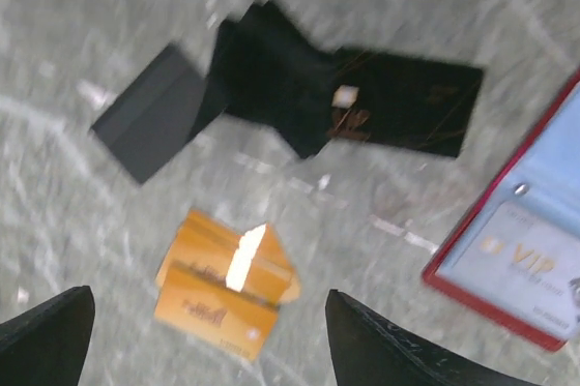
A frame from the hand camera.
Dragging the black card at pixel (403, 100) to the left in the image: away from the centre or toward the centre?

toward the centre

Want the silver card at pixel (528, 266) closer to the image centre? Push it from which side, right or left?

right

If the gripper needs to retreat from the silver card at pixel (528, 266), does it go right or left from the camera's viewpoint?

left

